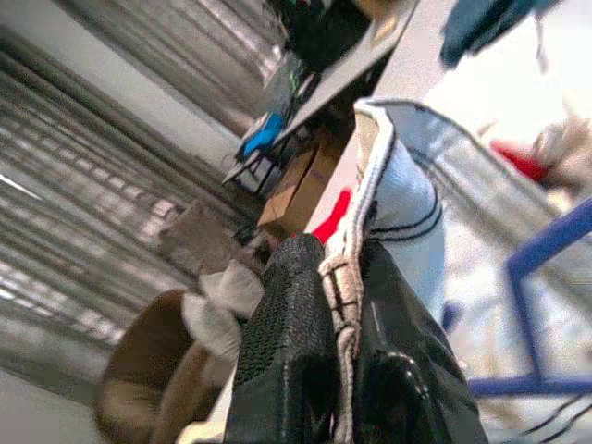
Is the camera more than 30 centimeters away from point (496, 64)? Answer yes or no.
yes
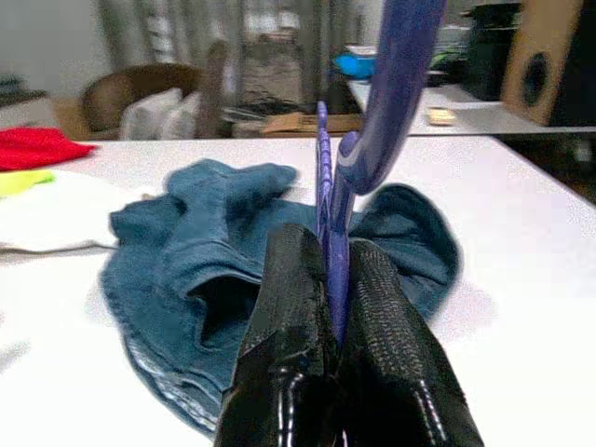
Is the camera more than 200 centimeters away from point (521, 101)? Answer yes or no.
no
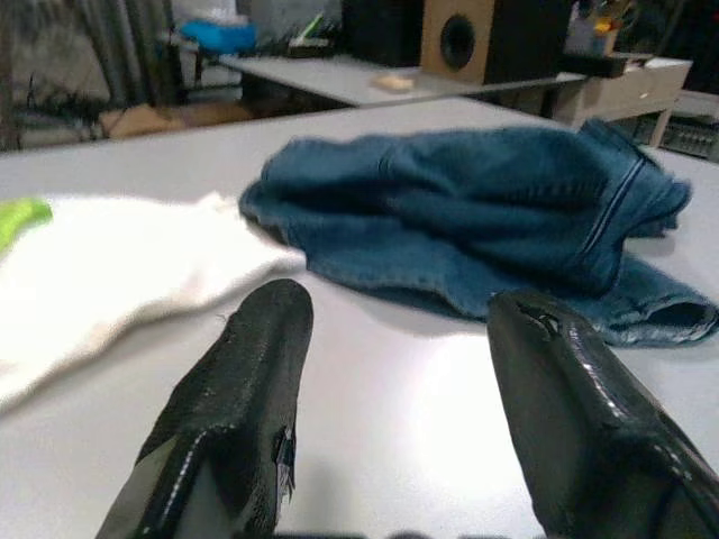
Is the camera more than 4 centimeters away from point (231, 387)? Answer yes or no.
yes
